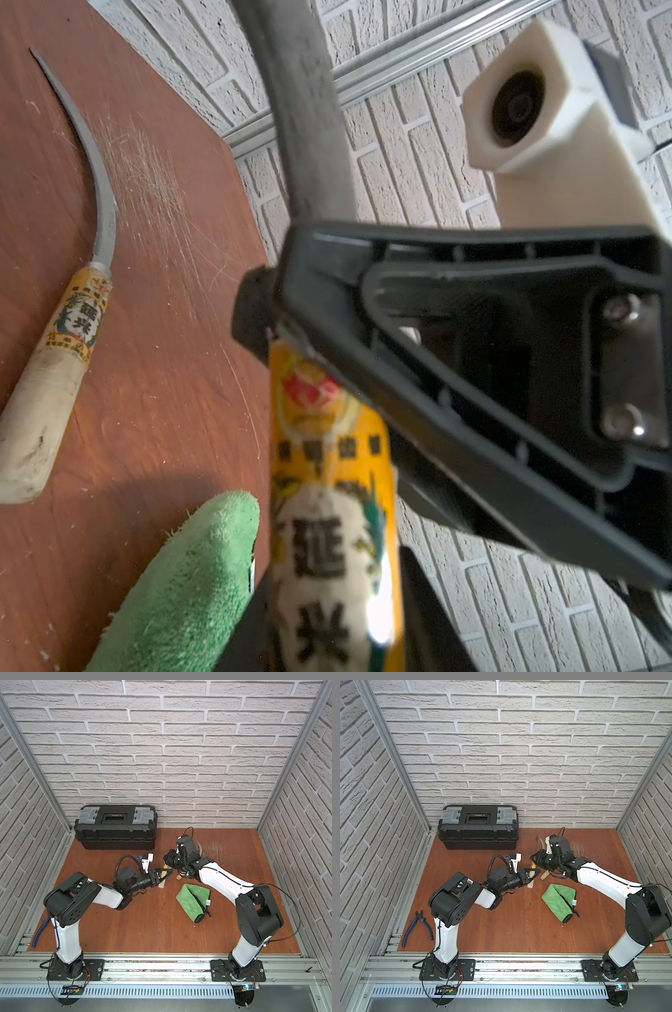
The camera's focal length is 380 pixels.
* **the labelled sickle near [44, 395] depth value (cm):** 16.3
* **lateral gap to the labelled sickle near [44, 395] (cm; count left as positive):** 13.0
